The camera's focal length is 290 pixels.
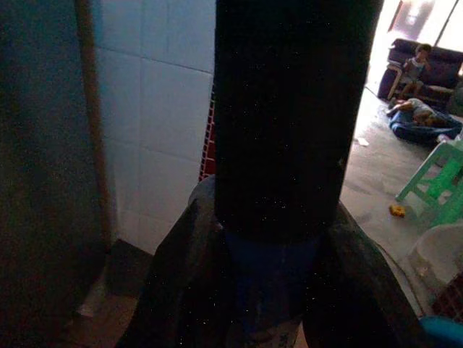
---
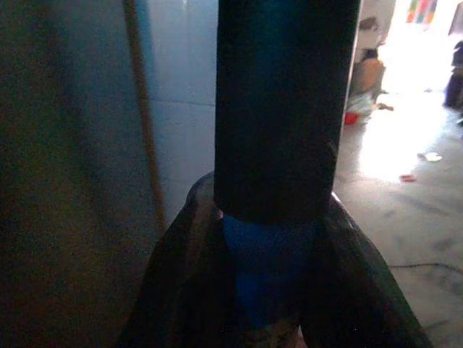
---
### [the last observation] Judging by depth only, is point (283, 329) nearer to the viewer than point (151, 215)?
yes

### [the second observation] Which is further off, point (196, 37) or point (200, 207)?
point (196, 37)

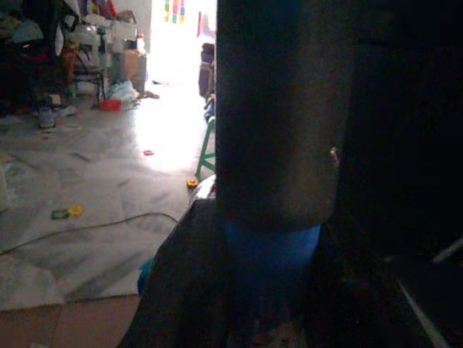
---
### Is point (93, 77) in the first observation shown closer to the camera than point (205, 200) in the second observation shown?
no

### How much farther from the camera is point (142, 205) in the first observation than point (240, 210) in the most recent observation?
78.5 centimetres

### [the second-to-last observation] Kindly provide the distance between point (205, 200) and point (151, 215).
76.3 centimetres

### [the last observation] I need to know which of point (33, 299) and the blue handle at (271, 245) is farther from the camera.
point (33, 299)

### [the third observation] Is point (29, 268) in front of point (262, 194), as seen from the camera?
no

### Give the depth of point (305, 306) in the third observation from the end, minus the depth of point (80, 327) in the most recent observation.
-83.2 centimetres

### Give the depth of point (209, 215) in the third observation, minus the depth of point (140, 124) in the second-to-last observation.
-62.9 centimetres

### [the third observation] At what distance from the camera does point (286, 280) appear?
6.4 centimetres

